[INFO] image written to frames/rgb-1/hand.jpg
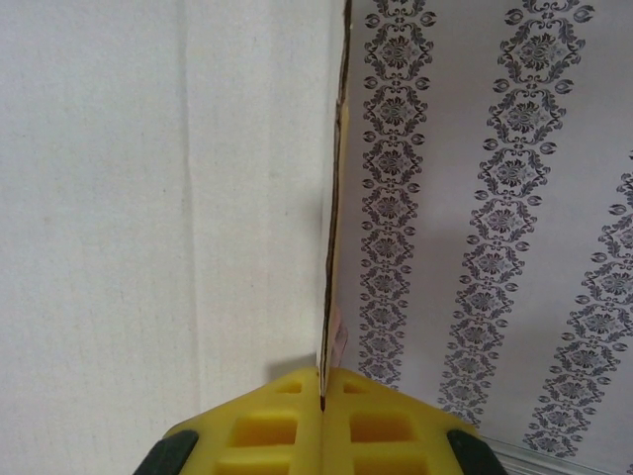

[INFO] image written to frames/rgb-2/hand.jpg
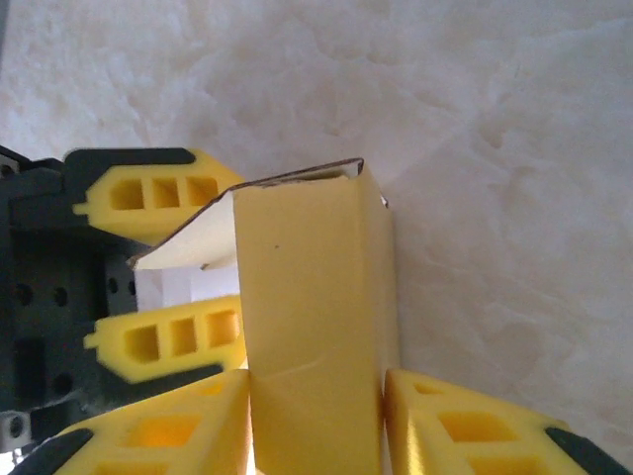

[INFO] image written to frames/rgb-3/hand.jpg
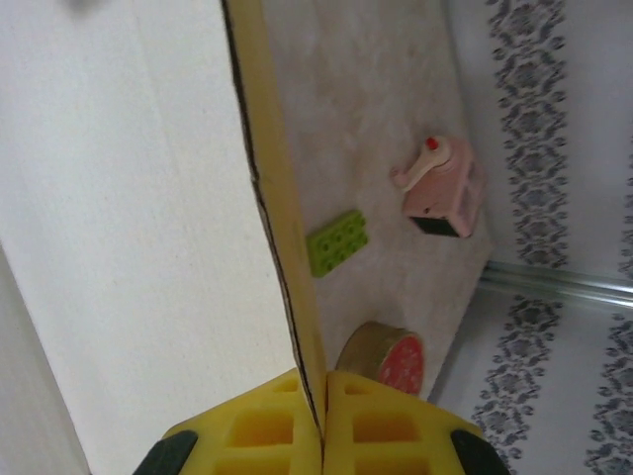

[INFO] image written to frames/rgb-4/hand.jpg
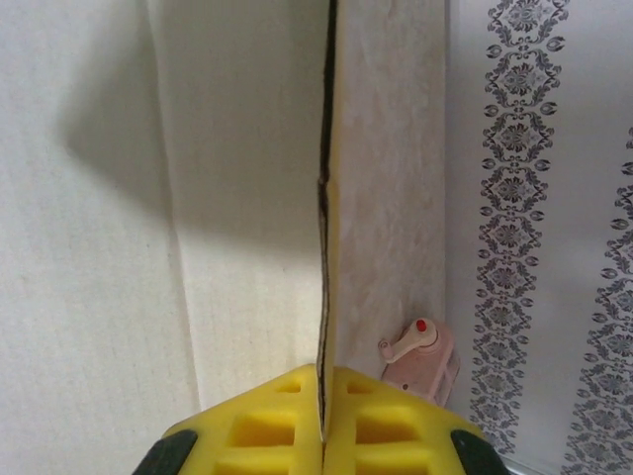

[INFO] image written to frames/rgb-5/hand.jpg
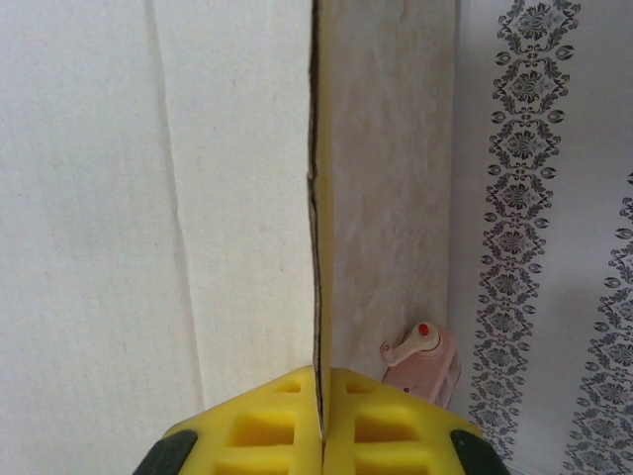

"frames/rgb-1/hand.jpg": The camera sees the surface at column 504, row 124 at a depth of 401 mm.
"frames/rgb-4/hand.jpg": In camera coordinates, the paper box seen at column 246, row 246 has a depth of 221 mm.
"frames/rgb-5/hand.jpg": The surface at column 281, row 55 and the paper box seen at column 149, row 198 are 109 mm apart.
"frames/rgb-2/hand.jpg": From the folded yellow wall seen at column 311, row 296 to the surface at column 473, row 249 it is 127 mm.
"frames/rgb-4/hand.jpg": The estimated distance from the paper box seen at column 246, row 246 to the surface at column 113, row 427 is 107 mm.
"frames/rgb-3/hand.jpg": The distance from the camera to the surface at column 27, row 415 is 164 mm.
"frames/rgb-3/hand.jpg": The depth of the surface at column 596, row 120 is 430 mm.
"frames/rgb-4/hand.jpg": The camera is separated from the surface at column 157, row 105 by 166 mm.
